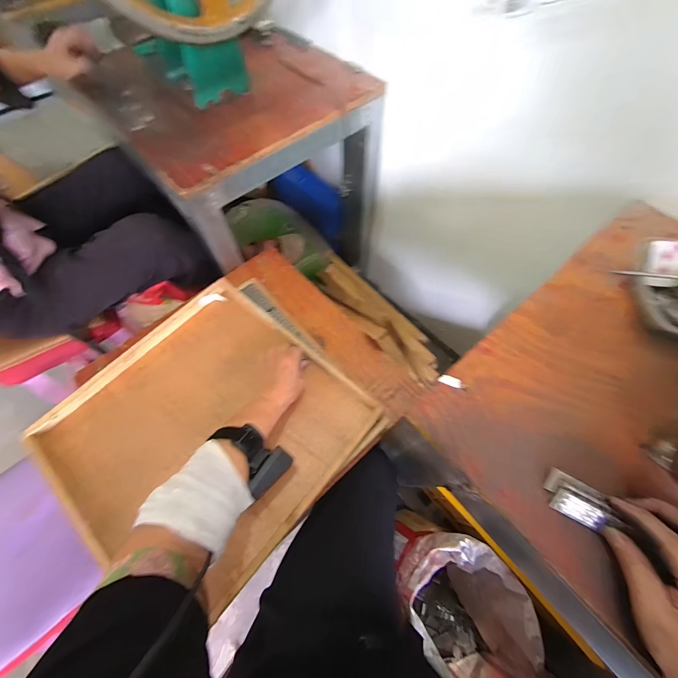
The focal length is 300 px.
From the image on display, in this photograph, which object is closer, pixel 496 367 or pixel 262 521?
pixel 496 367

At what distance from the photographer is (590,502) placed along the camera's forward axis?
0.265m

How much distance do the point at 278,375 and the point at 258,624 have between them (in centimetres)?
37.3

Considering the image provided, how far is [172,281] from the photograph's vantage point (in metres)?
0.708

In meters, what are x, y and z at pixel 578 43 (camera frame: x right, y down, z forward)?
(0.394, -0.486, 0.491)

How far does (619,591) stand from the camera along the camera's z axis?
0.242 metres

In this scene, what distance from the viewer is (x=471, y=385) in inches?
12.91

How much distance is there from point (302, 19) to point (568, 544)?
1.085m

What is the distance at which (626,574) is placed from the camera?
0.239m

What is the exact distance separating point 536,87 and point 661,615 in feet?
2.471

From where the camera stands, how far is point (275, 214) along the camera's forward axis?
1.097 metres

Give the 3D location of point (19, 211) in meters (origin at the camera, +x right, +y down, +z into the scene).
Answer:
(-0.710, -0.285, 0.658)

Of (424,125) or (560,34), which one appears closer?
(560,34)

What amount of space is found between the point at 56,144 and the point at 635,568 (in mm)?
1740

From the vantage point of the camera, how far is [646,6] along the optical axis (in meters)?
0.434

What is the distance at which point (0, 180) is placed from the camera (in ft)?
2.931

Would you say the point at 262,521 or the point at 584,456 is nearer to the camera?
the point at 584,456

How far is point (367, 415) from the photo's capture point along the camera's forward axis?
45.7cm

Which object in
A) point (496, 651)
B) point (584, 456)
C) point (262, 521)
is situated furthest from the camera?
point (496, 651)

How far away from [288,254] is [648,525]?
88.0cm

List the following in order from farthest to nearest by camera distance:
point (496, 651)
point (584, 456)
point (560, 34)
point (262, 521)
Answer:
point (496, 651)
point (560, 34)
point (262, 521)
point (584, 456)

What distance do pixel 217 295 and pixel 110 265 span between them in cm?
24.2

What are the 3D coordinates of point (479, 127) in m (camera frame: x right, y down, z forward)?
(0.302, -0.451, 0.636)
